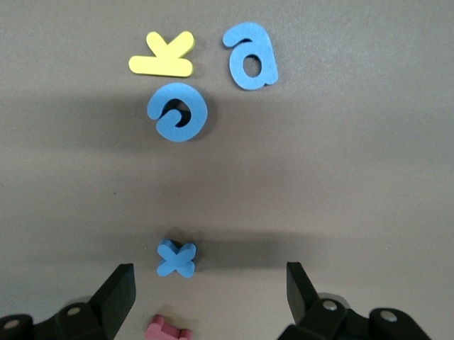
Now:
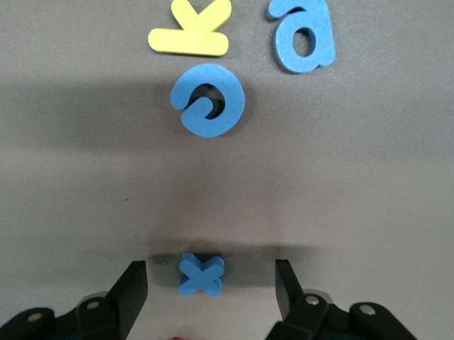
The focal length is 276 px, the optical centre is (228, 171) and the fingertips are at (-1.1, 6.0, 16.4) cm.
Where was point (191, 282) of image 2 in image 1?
[168, 264]
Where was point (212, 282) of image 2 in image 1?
[185, 265]
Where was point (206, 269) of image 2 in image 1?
[180, 252]
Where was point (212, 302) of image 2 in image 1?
[186, 282]
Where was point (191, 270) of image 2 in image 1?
[167, 253]
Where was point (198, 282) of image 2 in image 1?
[173, 265]
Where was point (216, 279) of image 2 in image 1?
[189, 262]
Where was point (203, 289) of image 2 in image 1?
[178, 270]
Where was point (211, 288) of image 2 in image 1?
[184, 270]
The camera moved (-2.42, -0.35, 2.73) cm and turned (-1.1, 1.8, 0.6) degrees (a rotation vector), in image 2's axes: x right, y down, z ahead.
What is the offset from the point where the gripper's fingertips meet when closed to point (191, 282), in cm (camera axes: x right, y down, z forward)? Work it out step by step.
Match in image 1: (168, 264)
Lens distortion: small
With the camera's turn undone = (168, 264) rotated by (1.1, -1.8, -0.6) degrees = (160, 259)
Disparity in x = 160 − 191 = -31 px
Pixels from centre = 160 − 228 = -68 px
Depth = (focal length × move right − pixels from centre × move ahead) / disparity = (276 × (-2.42) − (-68) × 2.73) / (-31) = (-667.92 − (-185.64)) / (-31) = -482.28 / (-31) = 15.6 cm
Right of the camera = (x − centre x) × depth / focal length = (191 − 228) × 15.6 / 276 = -2.1 cm
Down from the camera = (y − centre y) × depth / focal length = (282 − 171) × 15.6 / 276 = 6.3 cm
From the fingertips = (right, down, depth) − fingertips = (-2.1, 6.3, 15.6) − (-1.1, 6.0, 16.4) = (-1.0, 0.3, -0.8) cm
Between the fingers? yes
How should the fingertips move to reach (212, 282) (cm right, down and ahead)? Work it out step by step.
Match in image 1: (185, 265)
Lens distortion: small
With the camera's turn undone = (185, 265) rotated by (1.1, -1.8, -0.6) degrees = (177, 260)
Disparity in x = 177 − 212 = -35 px
Pixels from centre = 177 − 228 = -51 px
Depth = (focal length × move right − pixels from centre × move ahead) / disparity = (276 × (-2.42) − (-51) × 2.73) / (-35) = (-667.92 − (-139.23)) / (-35) = -528.69 / (-35) = 15.1 cm
Right of the camera = (x − centre x) × depth / focal length = (212 − 228) × 15.1 / 276 = -0.9 cm
Down from the camera = (y − centre y) × depth / focal length = (282 − 171) × 15.1 / 276 = 6.1 cm
From the fingertips = (right, down, depth) − fingertips = (-0.9, 6.1, 15.1) − (-1.1, 6.0, 16.4) = (0.2, 0.1, -1.3) cm
Between the fingers? yes
